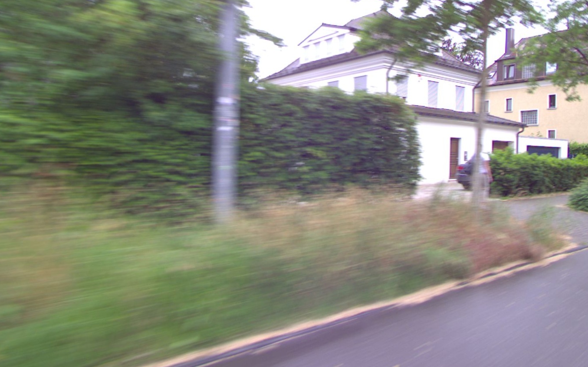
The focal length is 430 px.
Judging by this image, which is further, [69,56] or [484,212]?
[484,212]

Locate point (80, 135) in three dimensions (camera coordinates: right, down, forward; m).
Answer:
(-3.19, -0.70, 6.53)

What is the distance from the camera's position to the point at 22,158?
6188 millimetres

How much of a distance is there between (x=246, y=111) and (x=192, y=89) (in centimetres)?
132

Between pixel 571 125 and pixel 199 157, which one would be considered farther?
pixel 571 125

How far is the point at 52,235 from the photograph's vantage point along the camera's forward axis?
6932mm

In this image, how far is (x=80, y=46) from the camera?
774 cm

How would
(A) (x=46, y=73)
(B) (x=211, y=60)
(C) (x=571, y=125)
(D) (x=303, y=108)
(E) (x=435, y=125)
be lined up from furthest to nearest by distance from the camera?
1. (C) (x=571, y=125)
2. (E) (x=435, y=125)
3. (D) (x=303, y=108)
4. (B) (x=211, y=60)
5. (A) (x=46, y=73)

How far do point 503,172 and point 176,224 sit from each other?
478 inches

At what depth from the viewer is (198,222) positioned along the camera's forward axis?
7.79m

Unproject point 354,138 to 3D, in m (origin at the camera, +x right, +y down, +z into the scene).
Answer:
(1.34, -0.95, 9.47)

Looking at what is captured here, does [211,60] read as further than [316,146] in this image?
No

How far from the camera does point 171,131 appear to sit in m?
7.30

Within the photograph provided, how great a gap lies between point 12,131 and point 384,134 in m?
7.31

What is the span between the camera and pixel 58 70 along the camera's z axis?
236 inches

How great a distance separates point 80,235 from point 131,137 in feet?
5.35

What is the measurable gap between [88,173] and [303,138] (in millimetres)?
4030

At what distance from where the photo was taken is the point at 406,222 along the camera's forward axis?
670cm

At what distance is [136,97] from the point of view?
28.2 feet

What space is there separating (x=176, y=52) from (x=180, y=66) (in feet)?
0.91

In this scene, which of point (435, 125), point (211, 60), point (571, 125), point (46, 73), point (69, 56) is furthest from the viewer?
point (571, 125)

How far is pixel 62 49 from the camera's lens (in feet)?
21.9

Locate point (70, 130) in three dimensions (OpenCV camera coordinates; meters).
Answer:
(-3.30, -0.76, 6.44)
